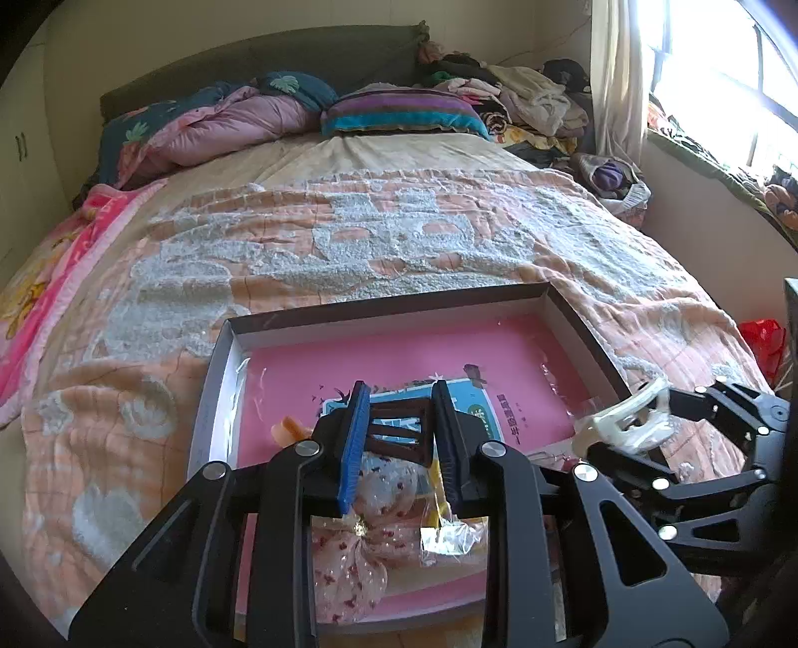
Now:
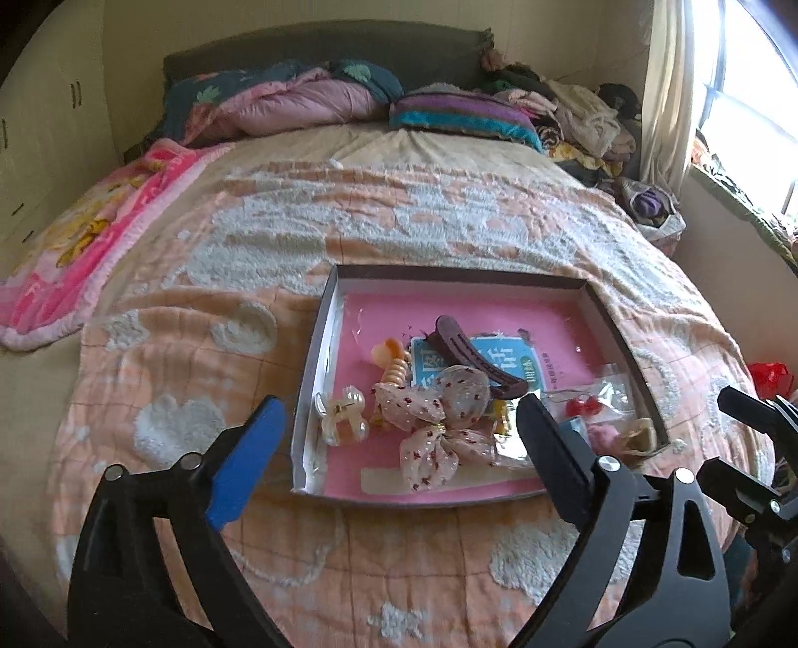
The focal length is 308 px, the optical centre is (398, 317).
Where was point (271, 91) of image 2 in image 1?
[198, 118]
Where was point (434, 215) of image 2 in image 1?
[360, 229]
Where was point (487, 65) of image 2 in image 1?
[424, 58]
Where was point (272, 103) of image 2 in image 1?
[201, 131]
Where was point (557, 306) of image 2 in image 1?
[517, 322]
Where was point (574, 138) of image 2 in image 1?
[522, 120]
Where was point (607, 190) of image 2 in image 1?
[564, 168]
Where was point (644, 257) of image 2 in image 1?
[615, 237]
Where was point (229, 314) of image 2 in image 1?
[135, 390]
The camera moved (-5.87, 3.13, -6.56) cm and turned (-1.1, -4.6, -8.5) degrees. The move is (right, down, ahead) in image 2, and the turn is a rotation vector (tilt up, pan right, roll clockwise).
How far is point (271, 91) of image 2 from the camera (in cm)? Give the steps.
In image 1: (198, 118)
Lens distortion: too large to triangulate
Depth ≈ 84.2 cm
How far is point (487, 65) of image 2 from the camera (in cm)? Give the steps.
In image 1: (424, 58)
Lens distortion: too large to triangulate
Depth ≈ 135.5 cm
